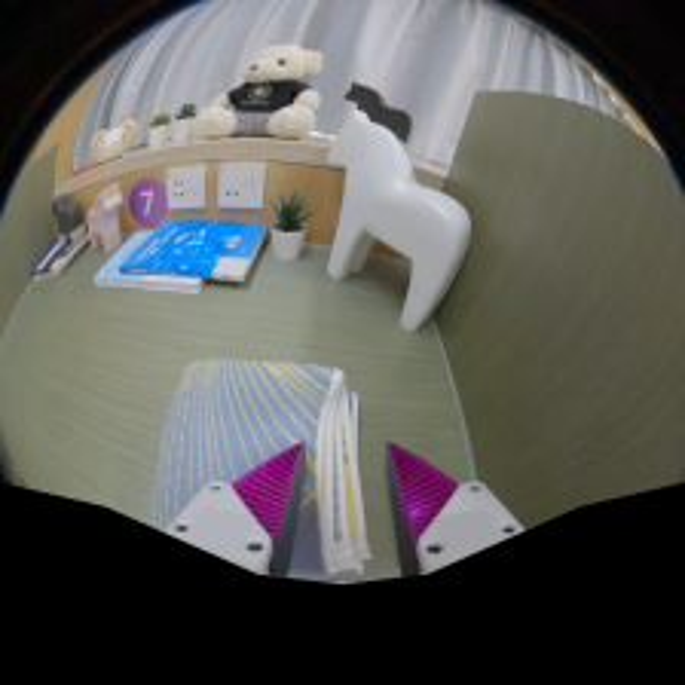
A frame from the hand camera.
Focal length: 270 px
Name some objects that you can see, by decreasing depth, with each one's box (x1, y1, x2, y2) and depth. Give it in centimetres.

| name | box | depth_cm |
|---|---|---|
| small potted plant | [272, 193, 315, 260] | 40.1 |
| white wall socket | [217, 162, 266, 208] | 38.8 |
| purple round sticker | [128, 177, 168, 226] | 38.2 |
| blue book | [119, 220, 266, 281] | 37.4 |
| white wall socket | [165, 165, 205, 208] | 36.9 |
| white horse figurine | [327, 110, 471, 330] | 30.1 |

